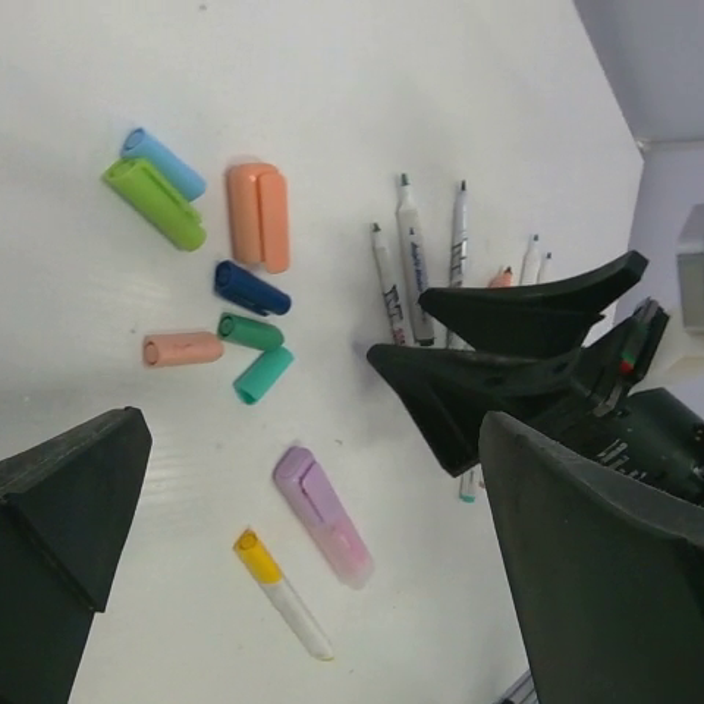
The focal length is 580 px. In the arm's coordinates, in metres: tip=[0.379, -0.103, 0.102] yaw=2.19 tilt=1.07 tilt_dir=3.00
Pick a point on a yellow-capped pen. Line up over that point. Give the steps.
Yellow-capped pen: at (282, 591)
Spot straight below the gripper: (112, 367)
Offset right in the image ~ 0.085 m
Offset up in the image ~ -0.136 m
Image right, in the arm's axes = (cos(yaw), sin(yaw)) = (cos(2.19), sin(2.19)) = (-0.580, 0.814)
Image up, in the arm's axes = (-sin(yaw), cos(yaw)) = (-0.814, -0.580)
Move = offset right * image right + offset up * image up = 0.085 * (-0.580, 0.814) + (-0.136) * (-0.814, -0.580) = (0.061, 0.148) m
New position = tip + move = (0.379, -0.103) + (0.061, 0.148) = (0.440, 0.045) m
Distance to move = sqrt(0.061**2 + 0.148**2) = 0.160 m
Lined up to begin with (within 0.02 m)? 0.160 >= 0.02, so no
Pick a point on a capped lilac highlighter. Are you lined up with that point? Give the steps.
Capped lilac highlighter: at (323, 514)
Spot straight below the gripper: (112, 367)
Offset right in the image ~ 0.104 m
Offset up in the image ~ -0.095 m
Image right, in the arm's axes = (cos(yaw), sin(yaw)) = (cos(2.19), sin(2.19)) = (-0.580, 0.814)
Image up, in the arm's axes = (-sin(yaw), cos(yaw)) = (-0.814, -0.580)
Move = offset right * image right + offset up * image up = 0.104 * (-0.580, 0.814) + (-0.095) * (-0.814, -0.580) = (0.017, 0.140) m
New position = tip + move = (0.379, -0.103) + (0.017, 0.140) = (0.396, 0.037) m
Distance to move = sqrt(0.017**2 + 0.140**2) = 0.141 m
Lined up (within 0.02 m)? 0.141 >= 0.02, so no
